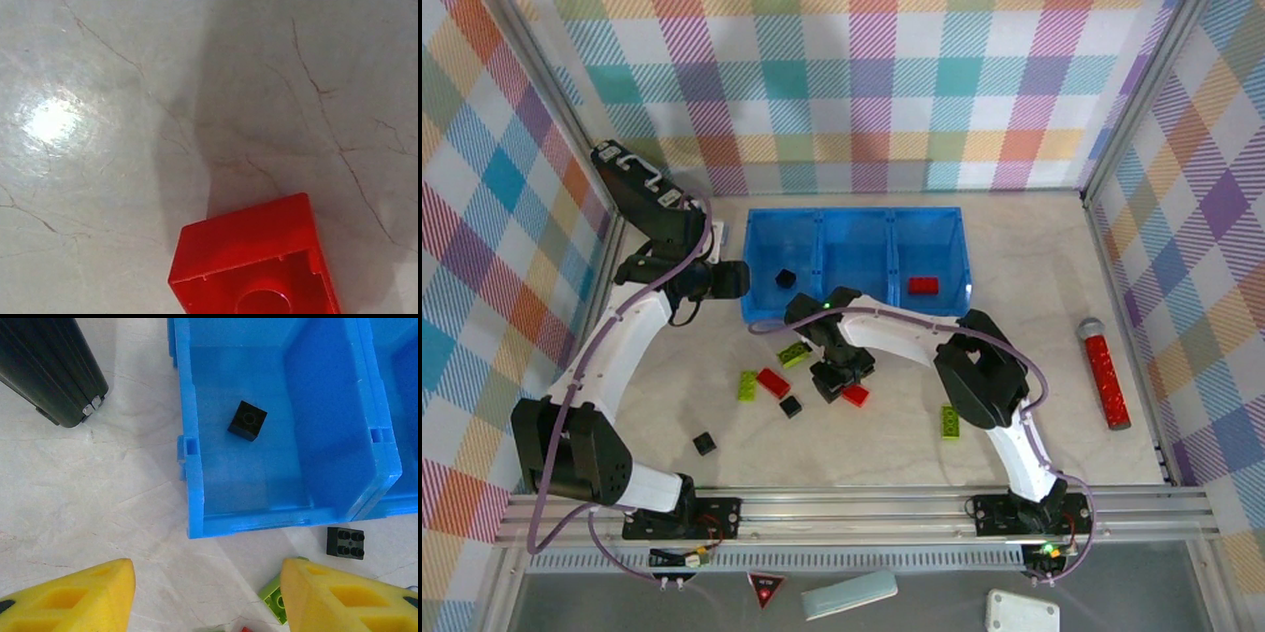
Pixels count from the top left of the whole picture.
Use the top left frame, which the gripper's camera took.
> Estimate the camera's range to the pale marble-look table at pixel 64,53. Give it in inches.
3.6 in
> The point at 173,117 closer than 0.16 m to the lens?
yes
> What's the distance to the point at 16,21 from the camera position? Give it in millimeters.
90 mm
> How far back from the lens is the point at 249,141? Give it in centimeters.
9.6 cm
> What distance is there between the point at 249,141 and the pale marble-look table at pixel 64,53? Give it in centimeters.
4.4 cm
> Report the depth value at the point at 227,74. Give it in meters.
0.090 m
